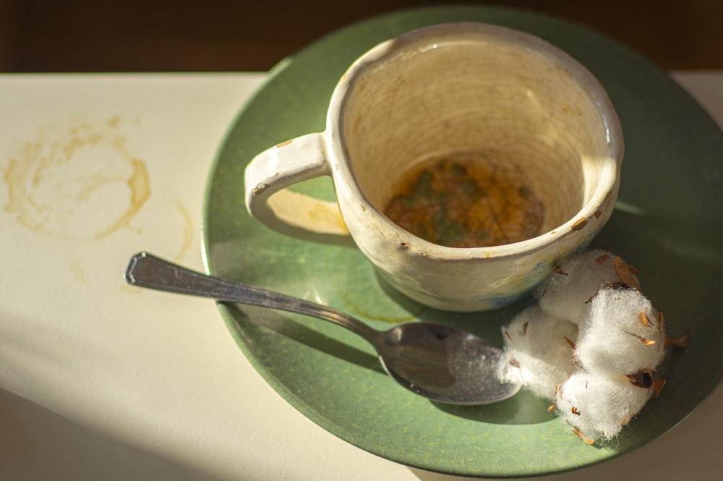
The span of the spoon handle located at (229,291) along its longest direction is eight centimetres.
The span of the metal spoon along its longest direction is thirteen centimetres.
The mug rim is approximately nine centimetres in width.
